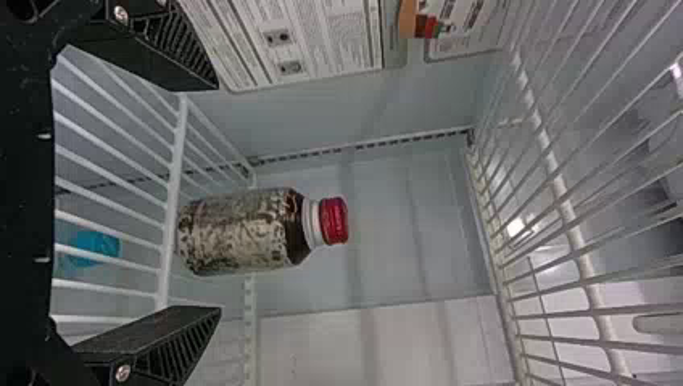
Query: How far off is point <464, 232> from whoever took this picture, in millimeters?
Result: 409 millimeters
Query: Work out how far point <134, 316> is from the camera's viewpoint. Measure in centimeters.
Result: 41.6 centimeters
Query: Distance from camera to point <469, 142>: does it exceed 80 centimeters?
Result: No
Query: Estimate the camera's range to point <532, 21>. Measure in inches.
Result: 9.2 inches
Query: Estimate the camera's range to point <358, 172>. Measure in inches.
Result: 17.9 inches
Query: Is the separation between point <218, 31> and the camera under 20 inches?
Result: Yes
